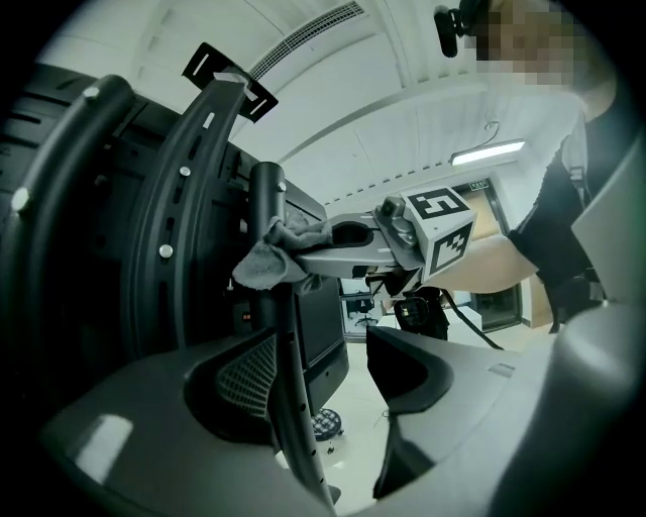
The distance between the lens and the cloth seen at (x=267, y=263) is 132 mm.
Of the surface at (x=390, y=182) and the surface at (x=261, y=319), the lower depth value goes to the surface at (x=261, y=319).
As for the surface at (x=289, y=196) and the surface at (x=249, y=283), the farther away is the surface at (x=289, y=196).
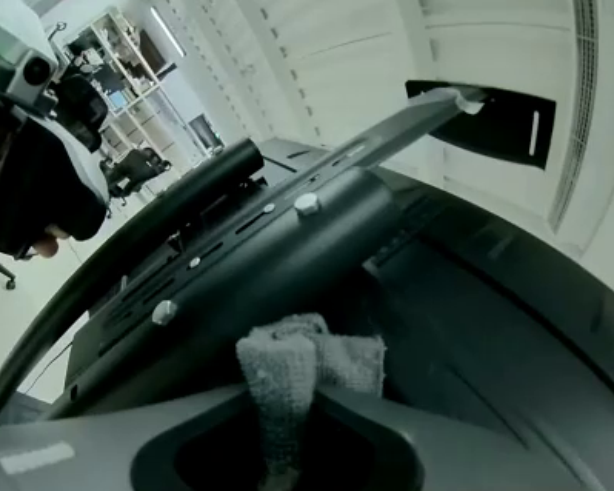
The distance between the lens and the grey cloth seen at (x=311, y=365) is 79 mm.
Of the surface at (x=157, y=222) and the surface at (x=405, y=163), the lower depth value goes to the surface at (x=157, y=222).
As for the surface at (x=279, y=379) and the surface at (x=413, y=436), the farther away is the surface at (x=279, y=379).
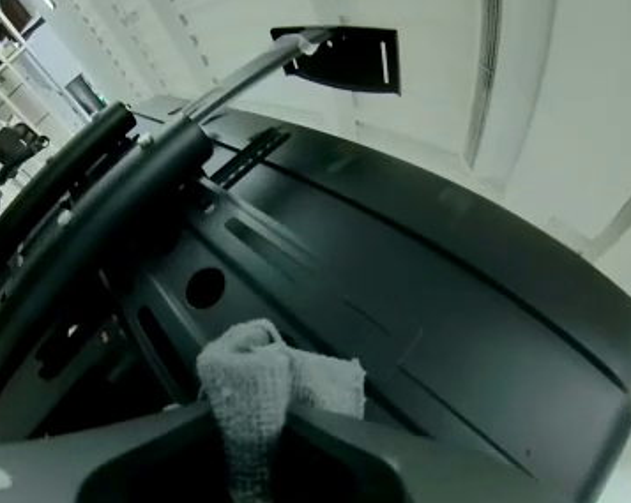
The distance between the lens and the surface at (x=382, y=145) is 1963 mm.
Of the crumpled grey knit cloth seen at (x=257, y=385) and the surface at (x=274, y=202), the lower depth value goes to the crumpled grey knit cloth seen at (x=257, y=385).
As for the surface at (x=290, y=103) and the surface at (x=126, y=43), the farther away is the surface at (x=126, y=43).
